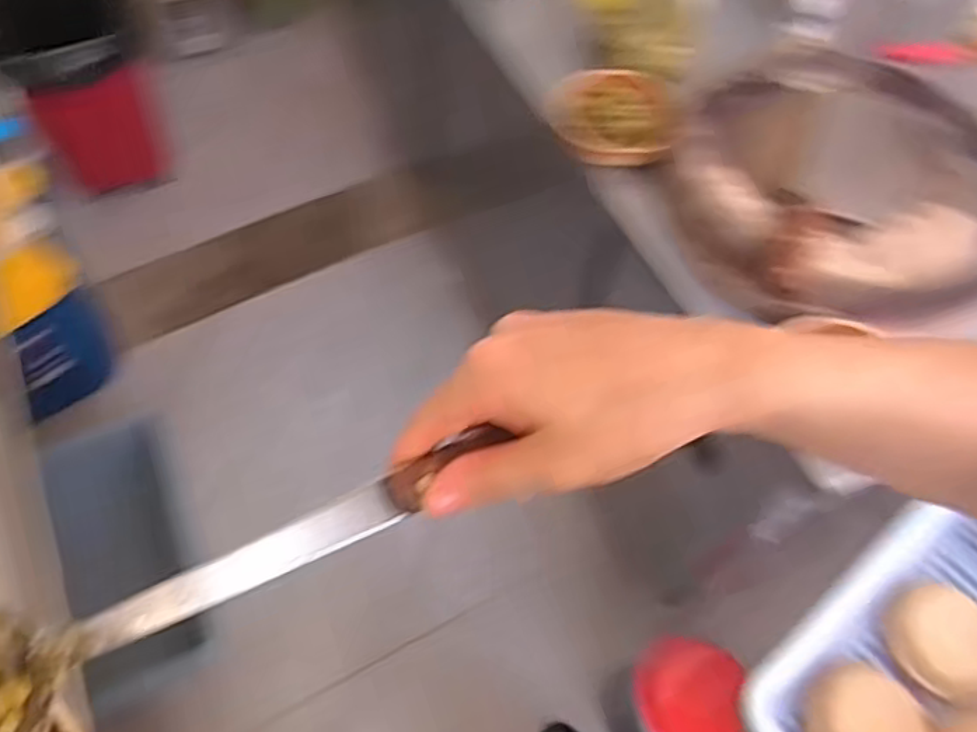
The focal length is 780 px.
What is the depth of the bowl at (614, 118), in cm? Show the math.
Endpoints: (551, 118), (676, 118)
Real size ~ 13.1 cm
Apparent size = 676 - 551 = 125 px
Distance = focal length * real size / apparent size = 780 * 13.1 / 125 = 81.7 cm
